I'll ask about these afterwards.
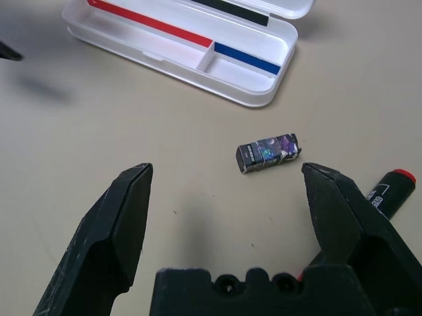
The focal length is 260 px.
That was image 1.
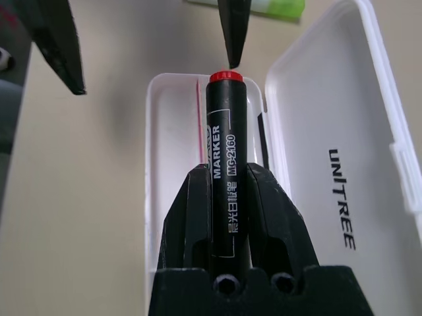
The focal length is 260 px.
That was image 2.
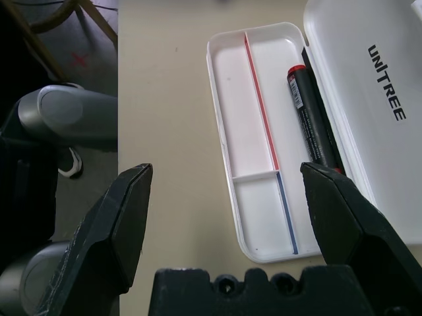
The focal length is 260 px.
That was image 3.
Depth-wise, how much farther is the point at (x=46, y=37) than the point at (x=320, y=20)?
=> approx. 107.5cm
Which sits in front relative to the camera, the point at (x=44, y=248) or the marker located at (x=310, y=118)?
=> the marker located at (x=310, y=118)
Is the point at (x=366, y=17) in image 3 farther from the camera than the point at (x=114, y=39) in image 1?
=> no
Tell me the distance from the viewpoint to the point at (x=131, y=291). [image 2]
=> approx. 16.4cm
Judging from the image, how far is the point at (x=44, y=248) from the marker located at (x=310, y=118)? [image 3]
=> approx. 34.4cm
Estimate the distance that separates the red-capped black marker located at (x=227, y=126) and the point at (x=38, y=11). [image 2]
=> approx. 9.1cm
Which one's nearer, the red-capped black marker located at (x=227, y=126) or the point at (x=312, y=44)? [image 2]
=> the red-capped black marker located at (x=227, y=126)
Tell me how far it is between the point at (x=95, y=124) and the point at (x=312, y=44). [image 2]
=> approx. 15.7cm
